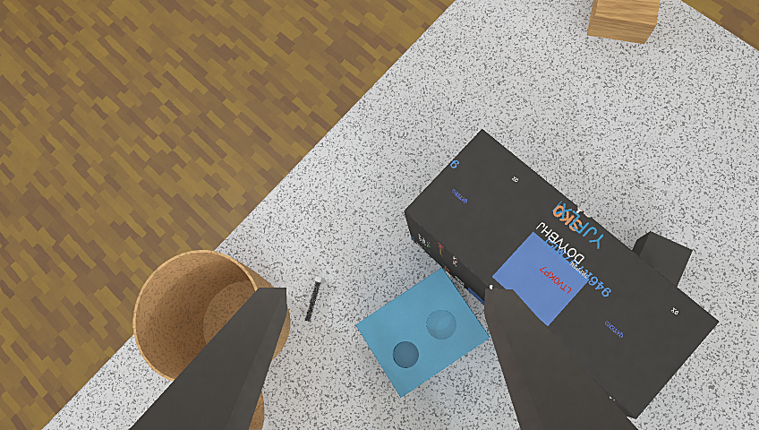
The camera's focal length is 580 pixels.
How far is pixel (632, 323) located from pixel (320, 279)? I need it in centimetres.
about 20.9 cm

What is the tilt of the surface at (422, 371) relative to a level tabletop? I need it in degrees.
about 0°

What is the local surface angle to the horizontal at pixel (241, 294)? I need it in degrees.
about 0°

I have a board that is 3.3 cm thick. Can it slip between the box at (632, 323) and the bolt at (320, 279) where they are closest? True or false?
true

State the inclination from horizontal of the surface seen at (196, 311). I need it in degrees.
about 84°

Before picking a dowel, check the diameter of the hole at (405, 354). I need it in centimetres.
about 1.7 cm

